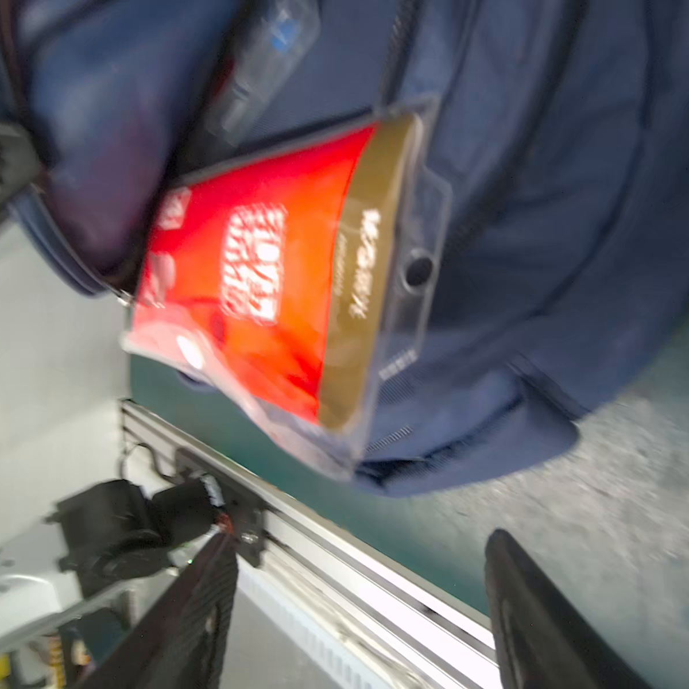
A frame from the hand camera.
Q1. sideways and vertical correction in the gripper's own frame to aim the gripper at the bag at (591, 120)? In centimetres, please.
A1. Right: 7.3cm / up: 8.9cm

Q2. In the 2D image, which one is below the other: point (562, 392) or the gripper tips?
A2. The gripper tips

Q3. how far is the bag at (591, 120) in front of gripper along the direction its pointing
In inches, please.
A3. 2.7in

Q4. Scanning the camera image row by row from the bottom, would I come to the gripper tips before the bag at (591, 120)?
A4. Yes

